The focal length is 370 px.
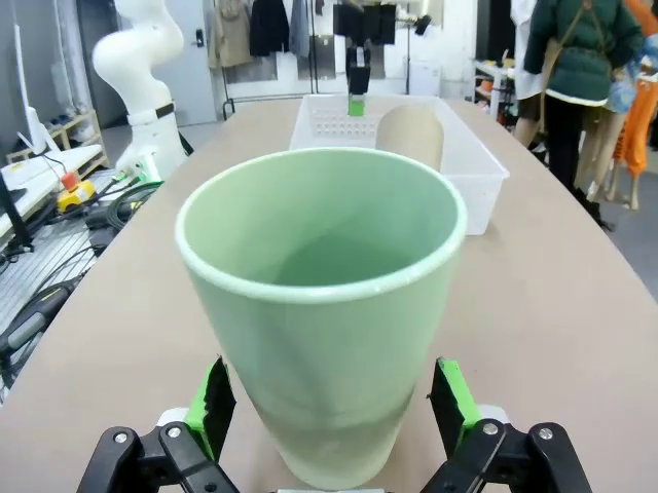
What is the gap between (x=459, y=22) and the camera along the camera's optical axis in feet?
10.378

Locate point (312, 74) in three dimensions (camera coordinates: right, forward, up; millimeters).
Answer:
(-190, 3555, 1922)

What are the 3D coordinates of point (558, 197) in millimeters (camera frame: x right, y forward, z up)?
(309, 434, 83)

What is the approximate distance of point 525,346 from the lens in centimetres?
25.0

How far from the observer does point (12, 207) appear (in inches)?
18.51

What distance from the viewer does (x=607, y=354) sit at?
0.761ft

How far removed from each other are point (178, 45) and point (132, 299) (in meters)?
0.700

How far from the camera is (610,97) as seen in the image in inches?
57.15

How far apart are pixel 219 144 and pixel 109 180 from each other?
0.504 m

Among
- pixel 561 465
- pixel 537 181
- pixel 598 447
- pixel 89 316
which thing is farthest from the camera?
pixel 537 181

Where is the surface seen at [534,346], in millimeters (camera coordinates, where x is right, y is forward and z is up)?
(155, 249, -67)

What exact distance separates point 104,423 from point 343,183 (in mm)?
228

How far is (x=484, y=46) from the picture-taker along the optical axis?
3176mm

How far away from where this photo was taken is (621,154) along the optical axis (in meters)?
1.994

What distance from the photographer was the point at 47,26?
2099mm

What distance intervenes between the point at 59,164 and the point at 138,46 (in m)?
0.557

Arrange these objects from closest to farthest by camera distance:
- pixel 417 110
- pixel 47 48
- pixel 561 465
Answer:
pixel 561 465
pixel 417 110
pixel 47 48

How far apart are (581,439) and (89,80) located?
5.044 m

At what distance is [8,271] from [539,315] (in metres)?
0.929

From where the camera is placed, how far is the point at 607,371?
21.9 cm

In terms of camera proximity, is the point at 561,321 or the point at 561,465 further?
the point at 561,321

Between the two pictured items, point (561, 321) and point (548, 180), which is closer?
point (561, 321)

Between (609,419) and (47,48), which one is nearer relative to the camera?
(609,419)
